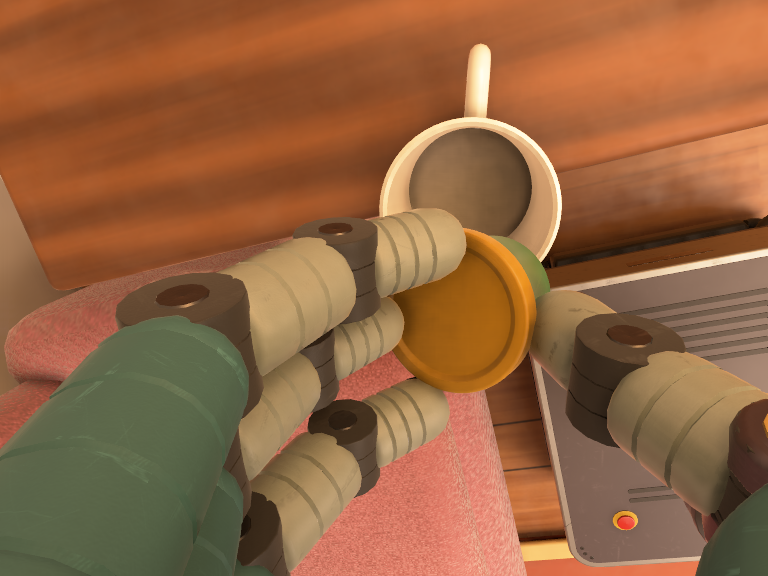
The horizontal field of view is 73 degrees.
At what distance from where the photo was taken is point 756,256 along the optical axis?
85.6 centimetres

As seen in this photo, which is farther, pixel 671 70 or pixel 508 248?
pixel 671 70

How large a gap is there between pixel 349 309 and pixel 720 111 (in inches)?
11.00

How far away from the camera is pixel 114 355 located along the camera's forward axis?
93 mm

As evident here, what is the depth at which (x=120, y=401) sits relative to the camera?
0.08 metres

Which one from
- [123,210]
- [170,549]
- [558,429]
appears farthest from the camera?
[558,429]

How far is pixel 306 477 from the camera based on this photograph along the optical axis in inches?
6.50

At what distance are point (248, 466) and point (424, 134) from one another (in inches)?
6.85

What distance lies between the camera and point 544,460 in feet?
4.43

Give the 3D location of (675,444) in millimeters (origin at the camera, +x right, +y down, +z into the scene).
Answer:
(74, 40, 131)

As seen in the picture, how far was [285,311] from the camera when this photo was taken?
0.13 m

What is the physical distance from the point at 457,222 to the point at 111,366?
0.381ft

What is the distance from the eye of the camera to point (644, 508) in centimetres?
103.2

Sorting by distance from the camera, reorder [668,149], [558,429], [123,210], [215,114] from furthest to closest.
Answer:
[668,149] > [558,429] > [123,210] > [215,114]

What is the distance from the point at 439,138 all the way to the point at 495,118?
0.04 meters

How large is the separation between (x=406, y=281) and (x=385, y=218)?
22 mm

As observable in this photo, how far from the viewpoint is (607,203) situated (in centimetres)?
113.1

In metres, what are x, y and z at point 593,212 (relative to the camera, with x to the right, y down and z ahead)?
(0.462, -0.167, 1.141)

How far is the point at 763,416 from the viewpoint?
0.398ft

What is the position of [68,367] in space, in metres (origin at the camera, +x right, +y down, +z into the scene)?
(-0.555, 0.140, 0.910)

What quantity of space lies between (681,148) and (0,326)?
5.048 feet

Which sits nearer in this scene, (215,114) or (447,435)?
(215,114)

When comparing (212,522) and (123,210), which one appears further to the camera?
(123,210)
